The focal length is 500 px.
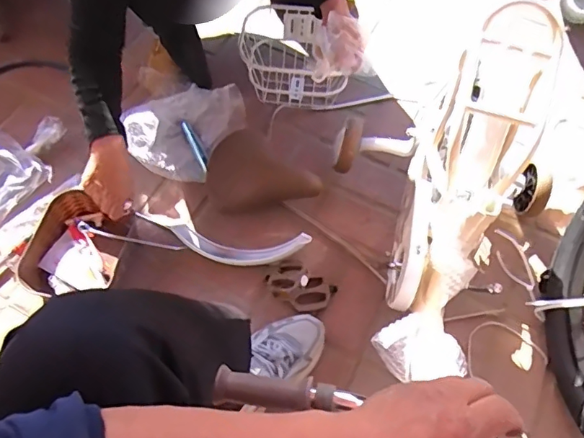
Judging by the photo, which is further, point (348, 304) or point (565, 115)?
point (565, 115)

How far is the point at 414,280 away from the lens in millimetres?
741

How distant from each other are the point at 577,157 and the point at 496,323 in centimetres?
43.9

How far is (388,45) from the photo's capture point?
116.6cm

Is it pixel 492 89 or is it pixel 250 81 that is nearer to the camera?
pixel 492 89

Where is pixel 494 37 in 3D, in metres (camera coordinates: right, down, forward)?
(0.276, -0.248, 0.680)

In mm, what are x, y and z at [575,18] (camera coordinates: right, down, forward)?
(639, -452, 1124)

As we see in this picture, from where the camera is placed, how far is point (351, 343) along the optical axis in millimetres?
862

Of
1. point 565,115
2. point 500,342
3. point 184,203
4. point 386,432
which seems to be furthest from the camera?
point 565,115

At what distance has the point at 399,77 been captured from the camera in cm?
113.1

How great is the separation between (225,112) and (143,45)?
24.1 cm

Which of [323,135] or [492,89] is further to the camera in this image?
[323,135]

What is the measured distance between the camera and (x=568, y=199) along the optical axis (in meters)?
1.002

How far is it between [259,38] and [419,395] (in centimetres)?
90.2

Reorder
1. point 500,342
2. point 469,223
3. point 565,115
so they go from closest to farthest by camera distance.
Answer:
1. point 469,223
2. point 500,342
3. point 565,115

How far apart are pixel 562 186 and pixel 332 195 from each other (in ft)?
1.546

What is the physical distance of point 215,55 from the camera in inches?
44.86

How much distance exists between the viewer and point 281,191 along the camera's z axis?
92.3 centimetres

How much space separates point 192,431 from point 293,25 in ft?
3.023

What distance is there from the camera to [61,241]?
888mm

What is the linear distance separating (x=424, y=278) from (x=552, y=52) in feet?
1.188

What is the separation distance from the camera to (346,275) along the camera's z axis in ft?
2.990

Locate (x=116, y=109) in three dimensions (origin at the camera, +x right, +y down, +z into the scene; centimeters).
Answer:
(-28.3, -17.6, 80.4)
